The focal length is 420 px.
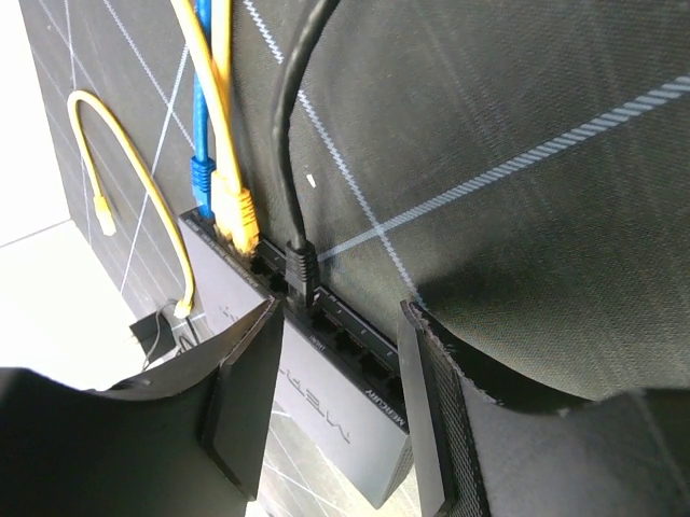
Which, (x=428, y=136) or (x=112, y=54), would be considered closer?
(x=428, y=136)

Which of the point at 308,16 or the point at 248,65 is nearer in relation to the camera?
the point at 308,16

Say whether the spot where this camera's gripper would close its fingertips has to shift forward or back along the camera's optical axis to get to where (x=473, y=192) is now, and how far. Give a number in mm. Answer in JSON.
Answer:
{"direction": "back", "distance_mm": 39}

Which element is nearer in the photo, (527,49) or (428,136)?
(527,49)

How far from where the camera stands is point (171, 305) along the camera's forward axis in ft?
1.61

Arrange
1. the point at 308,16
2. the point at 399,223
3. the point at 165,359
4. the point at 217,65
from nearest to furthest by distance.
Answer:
the point at 308,16 < the point at 399,223 < the point at 217,65 < the point at 165,359

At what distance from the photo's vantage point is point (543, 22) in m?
0.08

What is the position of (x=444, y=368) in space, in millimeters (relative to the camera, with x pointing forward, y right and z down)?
(87, 20, 23)

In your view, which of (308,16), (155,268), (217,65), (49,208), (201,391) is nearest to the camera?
(201,391)

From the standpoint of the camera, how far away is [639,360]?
0.10 metres

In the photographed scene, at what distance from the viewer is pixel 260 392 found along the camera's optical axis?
11.1 centimetres

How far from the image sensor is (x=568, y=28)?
78mm

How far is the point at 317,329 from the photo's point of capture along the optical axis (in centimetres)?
17.7

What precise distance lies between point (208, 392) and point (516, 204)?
81 mm

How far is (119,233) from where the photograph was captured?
1.707ft

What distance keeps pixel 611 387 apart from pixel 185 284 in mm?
356

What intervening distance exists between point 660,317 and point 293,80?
100 millimetres

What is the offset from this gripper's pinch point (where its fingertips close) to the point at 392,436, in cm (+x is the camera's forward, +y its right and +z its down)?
(0.8, 2.0, 4.9)

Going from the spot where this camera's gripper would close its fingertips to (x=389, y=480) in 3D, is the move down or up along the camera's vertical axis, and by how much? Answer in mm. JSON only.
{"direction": "down", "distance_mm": 79}

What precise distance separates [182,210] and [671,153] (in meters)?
0.28

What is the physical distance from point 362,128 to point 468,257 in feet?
0.17

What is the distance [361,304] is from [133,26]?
0.593 ft

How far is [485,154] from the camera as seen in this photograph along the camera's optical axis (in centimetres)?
10.3

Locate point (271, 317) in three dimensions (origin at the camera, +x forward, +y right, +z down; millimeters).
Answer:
(125, -22, 17)

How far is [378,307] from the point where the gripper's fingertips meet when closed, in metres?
0.03

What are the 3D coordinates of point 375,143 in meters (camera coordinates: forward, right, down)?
(0.128, 0.009, -0.035)

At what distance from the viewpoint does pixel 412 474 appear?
0.22 m
